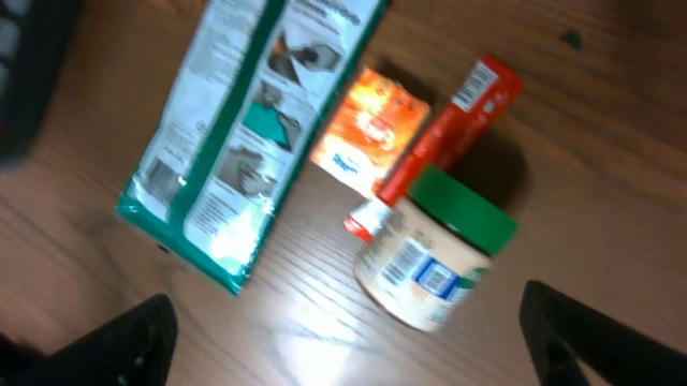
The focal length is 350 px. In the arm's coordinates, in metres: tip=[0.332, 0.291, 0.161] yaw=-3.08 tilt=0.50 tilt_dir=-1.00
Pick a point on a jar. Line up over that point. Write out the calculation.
Jar: pixel (423, 264)
Going straight down, the gripper lands at: (388, 253)
Error right in the image ≈ 0.020 m
Error up in the image ≈ -0.004 m
Image right, in the arm's axes = (cos(yaw), sin(yaw)) = (cos(-3.08), sin(-3.08)) = (-0.998, -0.062)
Image up, in the arm's axes = (-sin(yaw), cos(yaw)) = (0.062, -0.998)
Move = error right × image right + error up × image up = 0.020 × (-0.998, -0.062) + (-0.004) × (0.062, -0.998) = (-0.020, 0.003) m
New position = tip + move = (0.332, 0.291) + (-0.020, 0.003) = (0.312, 0.294) m
Length of the move = √((-0.020)² + 0.003²) = 0.02022 m
Lined up before moving (within 0.02 m)? 0.02022 ≥ 0.02, so no
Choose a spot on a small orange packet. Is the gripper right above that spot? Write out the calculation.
Small orange packet: pixel (376, 124)
Going straight down, the gripper lands at: (388, 253)
Error right in the image ≈ -0.012 m
Error up in the image ≈ 0.079 m
Image right, in the arm's axes = (cos(yaw), sin(yaw)) = (cos(-3.08), sin(-3.08)) = (-0.998, -0.062)
Image up, in the arm's axes = (-sin(yaw), cos(yaw)) = (0.062, -0.998)
Move = error right × image right + error up × image up = -0.012 × (-0.998, -0.062) + 0.079 × (0.062, -0.998) = (0.017, -0.078) m
New position = tip + move = (0.332, 0.291) + (0.017, -0.078) = (0.349, 0.213) m
Length of the move = √(0.017² + (-0.078)²) = 0.080 m
Lined up (within 0.02 m)? 0.080 ≥ 0.02, so no
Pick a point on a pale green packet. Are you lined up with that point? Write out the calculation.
Pale green packet: pixel (275, 49)
Going straight down, the gripper lands at: (388, 253)
Error right in the image ≈ -0.089 m
Error up in the image ≈ 0.140 m
Image right, in the arm's axes = (cos(yaw), sin(yaw)) = (cos(-3.08), sin(-3.08)) = (-0.998, -0.062)
Image up, in the arm's axes = (-sin(yaw), cos(yaw)) = (0.062, -0.998)
Move = error right × image right + error up × image up = -0.089 × (-0.998, -0.062) + 0.140 × (0.062, -0.998) = (0.098, -0.134) m
New position = tip + move = (0.332, 0.291) + (0.098, -0.134) = (0.430, 0.157) m
Length of the move = √(0.098² + (-0.134)²) = 0.166 m
Lined up (within 0.02 m)? 0.166 ≥ 0.02, so no
